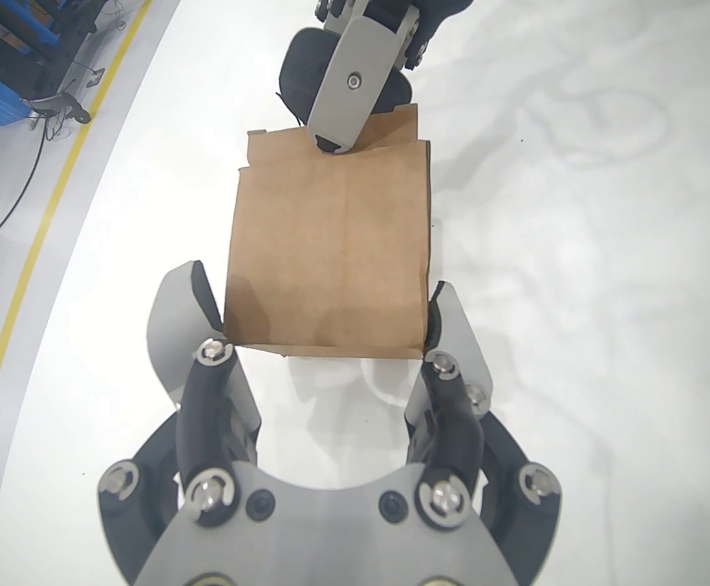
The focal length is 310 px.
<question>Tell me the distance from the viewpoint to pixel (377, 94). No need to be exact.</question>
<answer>About 4 in.</answer>
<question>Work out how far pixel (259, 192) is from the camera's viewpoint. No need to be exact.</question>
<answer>About 5 in.</answer>
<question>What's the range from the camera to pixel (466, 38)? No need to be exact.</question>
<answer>About 9 in.</answer>
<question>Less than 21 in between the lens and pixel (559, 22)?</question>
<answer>Yep.</answer>
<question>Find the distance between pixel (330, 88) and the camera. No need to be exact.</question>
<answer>About 4 in.</answer>
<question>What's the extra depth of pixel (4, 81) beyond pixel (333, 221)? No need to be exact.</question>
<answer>About 46 in.</answer>
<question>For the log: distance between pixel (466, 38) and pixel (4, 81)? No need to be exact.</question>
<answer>About 93 in.</answer>
